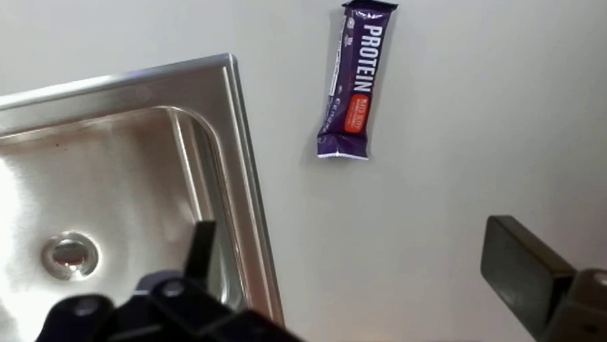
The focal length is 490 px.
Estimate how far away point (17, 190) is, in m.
0.536
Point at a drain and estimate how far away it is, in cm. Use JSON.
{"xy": [69, 253], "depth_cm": 57.2}
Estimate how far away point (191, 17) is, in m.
0.421
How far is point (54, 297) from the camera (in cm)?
59.0
